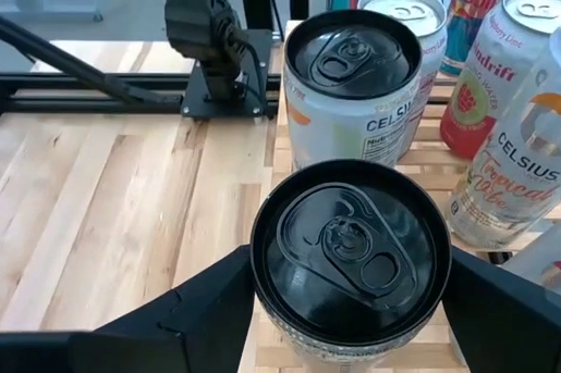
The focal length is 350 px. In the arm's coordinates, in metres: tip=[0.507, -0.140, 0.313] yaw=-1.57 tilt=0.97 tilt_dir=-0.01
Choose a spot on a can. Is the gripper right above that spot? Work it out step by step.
Can: at (351, 256)
Going straight down, the gripper lands at: (350, 257)
Offset right in the picture ≈ -0.001 m
Offset up in the picture ≈ -0.007 m
Picture right, in the arm's axes = (cos(yaw), sin(yaw)) = (cos(-1.57), sin(-1.57)) = (0.001, -1.000)
Picture up, in the arm's axes = (-sin(yaw), cos(yaw)) = (1.000, 0.001)
Move = offset right × picture right + offset up × picture up = -0.001 × (0.001, -1.000) + (-0.007) × (1.000, 0.001) = (-0.007, 0.001) m
Goal = tip + move = (0.507, -0.140) + (-0.007, 0.001) = (0.500, -0.139) m
Length of the move = √((-0.007)² + 0.001²) = 0.007 m
Lined up (within 0.02 m)? 0.007 < 0.02, so yes
